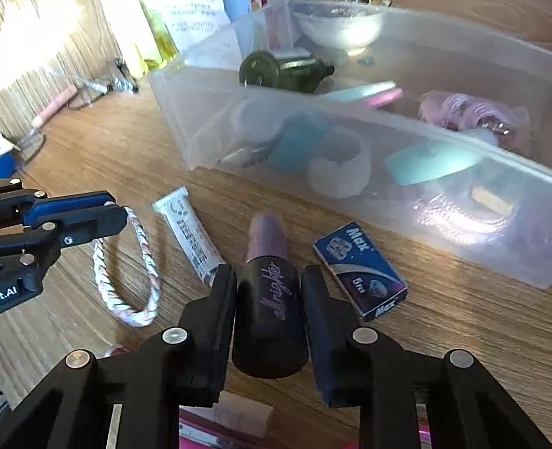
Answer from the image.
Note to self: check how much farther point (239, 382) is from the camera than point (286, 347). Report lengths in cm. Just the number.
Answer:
3.9
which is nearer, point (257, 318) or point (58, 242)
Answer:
point (257, 318)
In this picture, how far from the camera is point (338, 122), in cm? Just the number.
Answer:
12.6
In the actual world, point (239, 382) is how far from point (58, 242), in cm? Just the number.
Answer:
10.8
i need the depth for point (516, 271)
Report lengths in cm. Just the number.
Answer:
13.4
